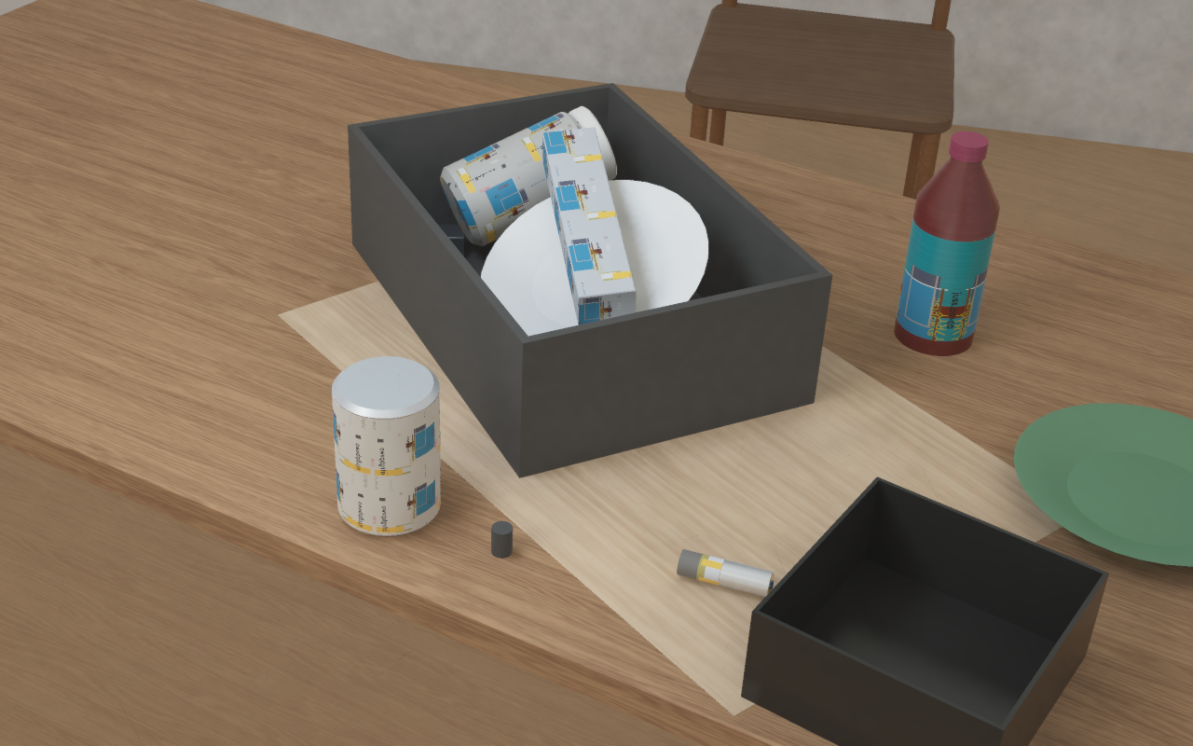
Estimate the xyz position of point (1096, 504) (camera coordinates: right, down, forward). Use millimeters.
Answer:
(374, 99, 1241)

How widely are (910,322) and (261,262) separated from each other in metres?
0.574

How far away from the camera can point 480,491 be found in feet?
4.024

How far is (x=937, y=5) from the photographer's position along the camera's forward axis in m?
2.962

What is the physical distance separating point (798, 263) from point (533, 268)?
0.729 ft

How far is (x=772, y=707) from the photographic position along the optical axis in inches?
41.36

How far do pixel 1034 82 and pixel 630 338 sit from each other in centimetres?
268.7

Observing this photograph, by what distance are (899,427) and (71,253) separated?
746mm

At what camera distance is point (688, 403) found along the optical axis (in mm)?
1280

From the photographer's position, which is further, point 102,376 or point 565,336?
point 102,376

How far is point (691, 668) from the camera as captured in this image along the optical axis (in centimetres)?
108.3

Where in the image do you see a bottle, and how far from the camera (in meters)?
[949, 253], 1.356 meters

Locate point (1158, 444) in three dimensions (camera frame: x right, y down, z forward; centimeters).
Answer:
(44.0, 5.6, 130.2)

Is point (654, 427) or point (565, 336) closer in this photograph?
point (565, 336)

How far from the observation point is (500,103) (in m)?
1.508

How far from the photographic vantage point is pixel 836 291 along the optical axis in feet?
4.898

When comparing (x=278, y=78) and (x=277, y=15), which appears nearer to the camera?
(x=278, y=78)

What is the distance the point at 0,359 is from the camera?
4.402ft

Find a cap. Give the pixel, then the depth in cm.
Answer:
[501, 539], 115.6 cm
